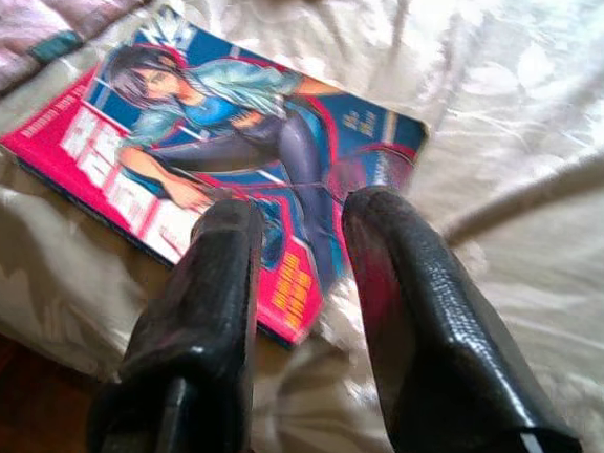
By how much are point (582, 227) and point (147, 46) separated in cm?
31.0

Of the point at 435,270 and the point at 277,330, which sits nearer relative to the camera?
the point at 435,270

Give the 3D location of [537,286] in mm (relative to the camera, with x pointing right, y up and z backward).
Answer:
(134, -34, -239)

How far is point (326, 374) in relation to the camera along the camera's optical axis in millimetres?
216

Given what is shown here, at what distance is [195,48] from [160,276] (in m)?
0.167

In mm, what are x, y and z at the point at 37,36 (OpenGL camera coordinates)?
(-178, 128, -280)

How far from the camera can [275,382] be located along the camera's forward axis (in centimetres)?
21.1

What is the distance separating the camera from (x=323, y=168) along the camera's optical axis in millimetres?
248

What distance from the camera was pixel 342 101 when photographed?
0.269 meters

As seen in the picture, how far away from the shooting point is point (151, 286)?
0.738ft

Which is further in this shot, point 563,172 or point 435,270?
point 563,172

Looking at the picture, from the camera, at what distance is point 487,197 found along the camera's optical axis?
0.853ft

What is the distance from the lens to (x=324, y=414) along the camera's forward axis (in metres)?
0.218

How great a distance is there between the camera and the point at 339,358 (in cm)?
21.6

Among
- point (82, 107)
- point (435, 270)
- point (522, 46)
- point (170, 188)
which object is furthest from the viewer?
point (522, 46)

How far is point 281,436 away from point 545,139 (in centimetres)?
25.4

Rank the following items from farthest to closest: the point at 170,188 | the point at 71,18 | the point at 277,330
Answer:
1. the point at 71,18
2. the point at 170,188
3. the point at 277,330

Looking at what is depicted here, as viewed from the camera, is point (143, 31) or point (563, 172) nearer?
point (563, 172)

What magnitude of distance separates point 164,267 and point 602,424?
9.44 inches

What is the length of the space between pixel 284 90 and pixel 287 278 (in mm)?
131

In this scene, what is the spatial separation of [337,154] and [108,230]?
0.454 feet

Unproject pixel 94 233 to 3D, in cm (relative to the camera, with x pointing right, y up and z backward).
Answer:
(-11.6, -0.4, -23.4)

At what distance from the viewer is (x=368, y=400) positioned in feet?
0.712
